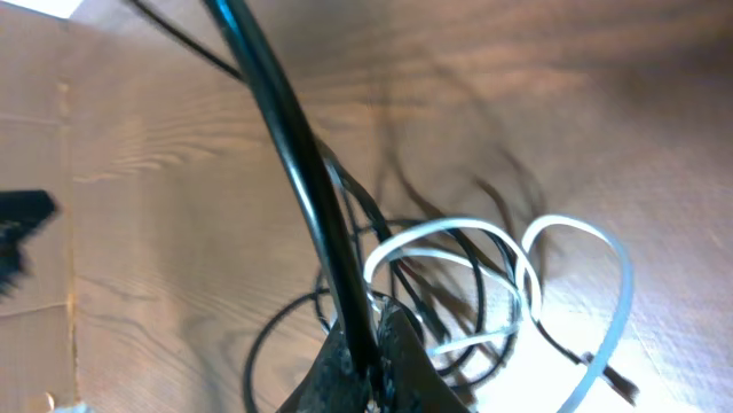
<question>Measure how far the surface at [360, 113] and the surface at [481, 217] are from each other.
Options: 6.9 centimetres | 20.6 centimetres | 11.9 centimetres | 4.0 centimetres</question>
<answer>11.9 centimetres</answer>
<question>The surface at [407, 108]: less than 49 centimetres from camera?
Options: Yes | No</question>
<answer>Yes</answer>
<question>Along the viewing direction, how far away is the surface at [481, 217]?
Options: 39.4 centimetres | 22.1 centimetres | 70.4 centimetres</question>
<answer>22.1 centimetres</answer>
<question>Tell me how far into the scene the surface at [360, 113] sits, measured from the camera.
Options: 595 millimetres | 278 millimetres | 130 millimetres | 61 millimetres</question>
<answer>278 millimetres</answer>
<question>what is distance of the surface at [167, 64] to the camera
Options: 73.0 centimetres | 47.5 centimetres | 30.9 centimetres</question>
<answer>47.5 centimetres</answer>
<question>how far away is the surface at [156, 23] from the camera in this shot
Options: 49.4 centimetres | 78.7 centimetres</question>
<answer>49.4 centimetres</answer>
